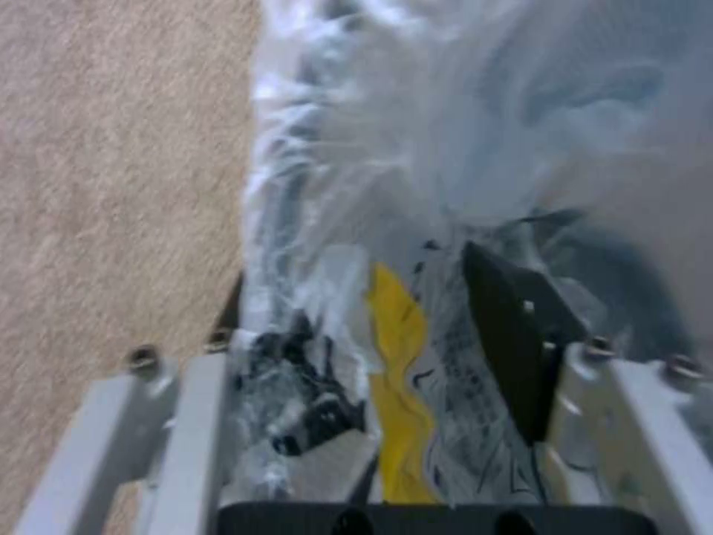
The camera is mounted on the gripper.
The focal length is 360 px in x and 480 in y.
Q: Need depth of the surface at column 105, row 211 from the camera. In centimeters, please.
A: 34
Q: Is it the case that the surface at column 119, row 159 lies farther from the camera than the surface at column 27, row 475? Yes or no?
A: Yes.
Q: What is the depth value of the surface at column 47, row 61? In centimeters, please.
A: 37
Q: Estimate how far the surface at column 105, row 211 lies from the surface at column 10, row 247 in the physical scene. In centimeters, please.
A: 9
